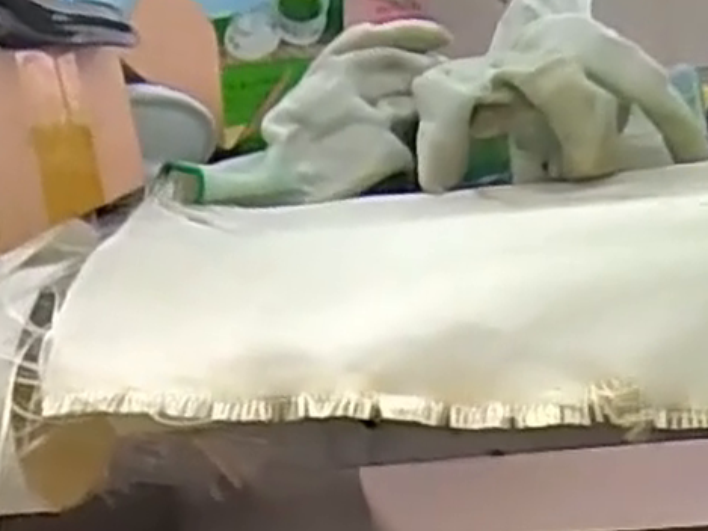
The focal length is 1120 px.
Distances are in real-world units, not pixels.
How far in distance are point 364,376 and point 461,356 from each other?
0.101ft

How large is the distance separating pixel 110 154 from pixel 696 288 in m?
0.34

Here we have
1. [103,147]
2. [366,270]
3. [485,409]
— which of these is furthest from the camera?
[103,147]

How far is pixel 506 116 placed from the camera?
0.47m

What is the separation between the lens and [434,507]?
95.5 cm

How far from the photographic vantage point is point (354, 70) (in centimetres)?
54.5

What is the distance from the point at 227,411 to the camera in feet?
1.15

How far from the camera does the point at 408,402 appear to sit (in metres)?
0.34

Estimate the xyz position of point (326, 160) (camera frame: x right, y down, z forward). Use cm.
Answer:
(-1.3, -4.9, 52.7)

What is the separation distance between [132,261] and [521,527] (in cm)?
63.2

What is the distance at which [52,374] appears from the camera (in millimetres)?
371

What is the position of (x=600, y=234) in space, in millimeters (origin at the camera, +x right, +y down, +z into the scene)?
(81, -10, 366)

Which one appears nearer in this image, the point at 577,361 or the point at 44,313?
the point at 577,361

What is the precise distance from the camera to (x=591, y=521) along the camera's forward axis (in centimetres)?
94.4

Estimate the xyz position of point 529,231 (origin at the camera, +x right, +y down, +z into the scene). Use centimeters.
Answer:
(5.9, -1.1, 37.6)

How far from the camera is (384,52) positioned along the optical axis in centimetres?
55.4

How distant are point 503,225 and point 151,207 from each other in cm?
14.2

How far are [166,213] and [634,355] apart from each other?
0.20m

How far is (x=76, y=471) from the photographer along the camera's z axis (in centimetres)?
39.8

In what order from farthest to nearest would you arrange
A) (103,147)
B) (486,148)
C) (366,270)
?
(103,147) → (486,148) → (366,270)

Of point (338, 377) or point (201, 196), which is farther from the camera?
point (201, 196)

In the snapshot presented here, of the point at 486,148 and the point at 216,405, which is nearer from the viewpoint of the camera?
the point at 216,405

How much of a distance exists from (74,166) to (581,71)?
246mm
